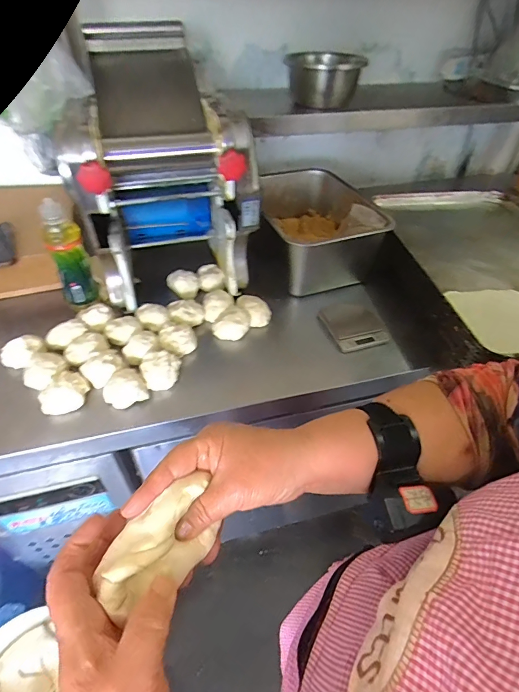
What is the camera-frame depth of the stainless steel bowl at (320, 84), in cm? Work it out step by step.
Edges: (283, 62), (368, 62)
Physical span across the line of sight ≈ 19.4 cm
Span in pixels = 368 − 283 = 85 px
Focal length ≈ 390 px
Depth = focal length × physical span / span in pixels = 390 × 19.4 / 85 = 89.0 cm
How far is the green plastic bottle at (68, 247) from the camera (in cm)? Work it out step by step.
Edges: (49, 198), (86, 306)
Physical span across the line of sight ≈ 22.6 cm
Span in pixels = √((86 − 49)² + (306 − 198)²) = 114 px
Depth = focal length × physical span / span in pixels = 390 × 22.6 / 114 = 77.3 cm
